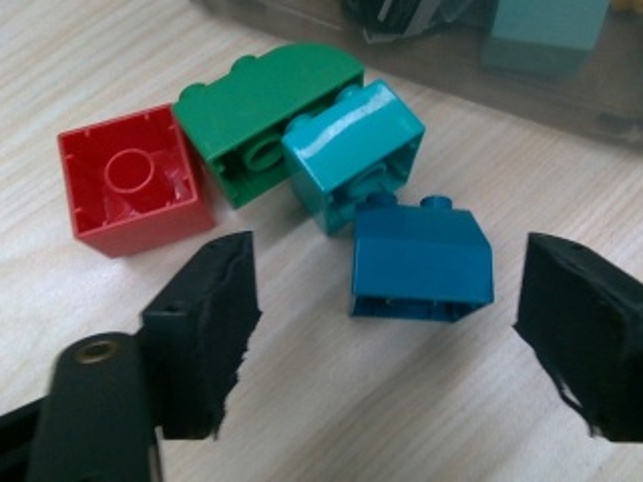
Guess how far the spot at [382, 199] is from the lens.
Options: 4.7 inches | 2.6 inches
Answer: 4.7 inches
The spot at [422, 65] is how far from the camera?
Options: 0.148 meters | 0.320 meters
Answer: 0.148 meters
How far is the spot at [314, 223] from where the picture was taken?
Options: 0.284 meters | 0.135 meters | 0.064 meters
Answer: 0.135 meters
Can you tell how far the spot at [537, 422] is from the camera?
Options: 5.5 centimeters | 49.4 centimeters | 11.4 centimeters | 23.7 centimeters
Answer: 11.4 centimeters
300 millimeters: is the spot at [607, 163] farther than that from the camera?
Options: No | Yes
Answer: No
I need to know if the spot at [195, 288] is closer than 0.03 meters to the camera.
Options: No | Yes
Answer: No
